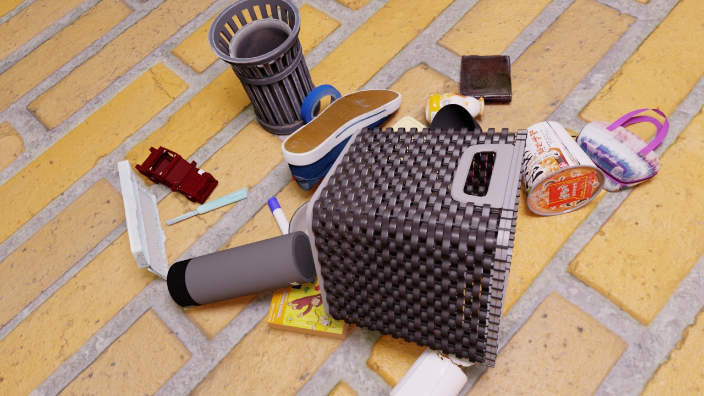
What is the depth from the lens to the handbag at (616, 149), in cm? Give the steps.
Edge pixels: (577, 138), (665, 137)
True span across the line of sight ≈ 15.2 cm
Apparent span = √((665 − 577)² + (138 − 137)²) = 88 px
Focal length ≈ 500 px
Depth = focal length × true span / apparent span = 500 × 15.2 / 88 = 86.4 cm
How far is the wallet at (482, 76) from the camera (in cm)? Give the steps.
Edge pixels: (460, 79), (511, 79)
True span across the line of sight ≈ 10.2 cm
Apparent span = 511 − 460 = 51 px
Depth = focal length × true span / apparent span = 500 × 10.2 / 51 = 100.0 cm
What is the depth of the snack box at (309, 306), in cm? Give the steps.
Edge pixels: (268, 313), (354, 327)
True span across the line of sight ≈ 14.4 cm
Apparent span = √((354 − 268)² + (327 − 313)²) = 87 px
Depth = focal length × true span / apparent span = 500 × 14.4 / 87 = 82.8 cm
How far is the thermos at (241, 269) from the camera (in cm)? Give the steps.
Edge pixels: (167, 286), (312, 254)
True span across the line of sight ≈ 24.3 cm
Apparent span = √((312 − 167)² + (286 − 254)²) = 148 px
Depth = focal length × true span / apparent span = 500 × 24.3 / 148 = 82.1 cm
